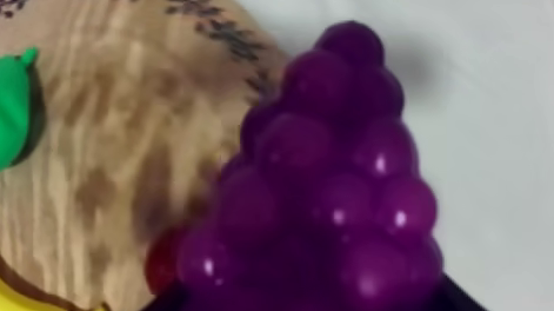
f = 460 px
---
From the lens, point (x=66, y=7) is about twenty-seven centimetres away.
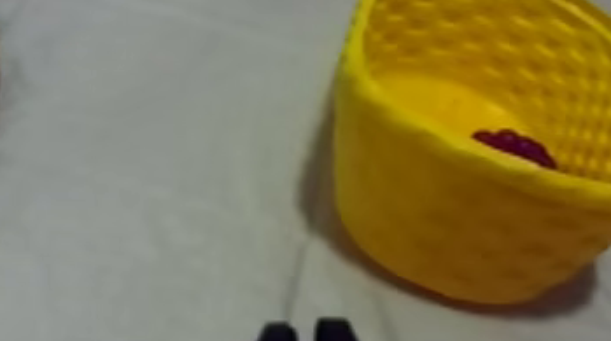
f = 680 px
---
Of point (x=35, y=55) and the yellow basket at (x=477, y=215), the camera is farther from point (x=35, y=55).
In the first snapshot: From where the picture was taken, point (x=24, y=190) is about twenty-six centimetres away.
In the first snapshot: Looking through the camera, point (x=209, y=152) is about twenty-seven centimetres away.
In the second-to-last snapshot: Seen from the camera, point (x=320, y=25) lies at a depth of twenty-nine centimetres.
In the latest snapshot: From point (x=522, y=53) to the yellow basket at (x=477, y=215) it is twenty-one centimetres.
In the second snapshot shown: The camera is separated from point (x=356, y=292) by thirty-four centimetres.
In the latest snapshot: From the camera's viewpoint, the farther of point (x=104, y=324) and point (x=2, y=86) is point (x=2, y=86).
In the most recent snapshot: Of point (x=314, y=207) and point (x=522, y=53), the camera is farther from point (x=522, y=53).
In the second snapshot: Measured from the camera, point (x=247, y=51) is forty-six centimetres away.
